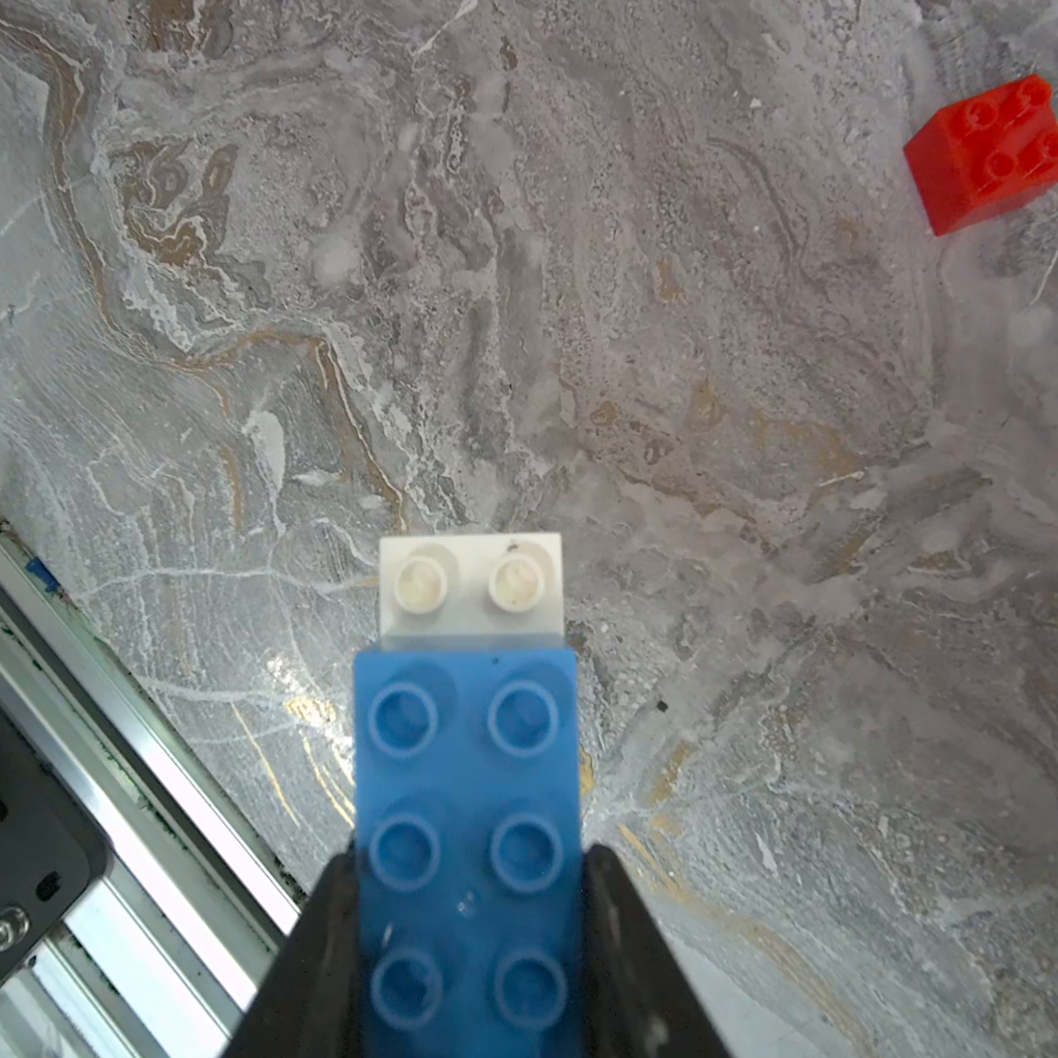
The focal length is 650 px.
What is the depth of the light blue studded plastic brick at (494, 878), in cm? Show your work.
Physical size ~ 2.9 cm
Edges: (360, 882), (579, 877)
Size in pixels = sqrt((579 - 360)**2 + (882 - 877)**2) = 219 px
Distance = focal length * physical size / size in pixels = 650 * 2.9 / 219 = 8.6 cm
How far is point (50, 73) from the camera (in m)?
0.252
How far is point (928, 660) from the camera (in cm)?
21.3
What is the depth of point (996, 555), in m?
0.213
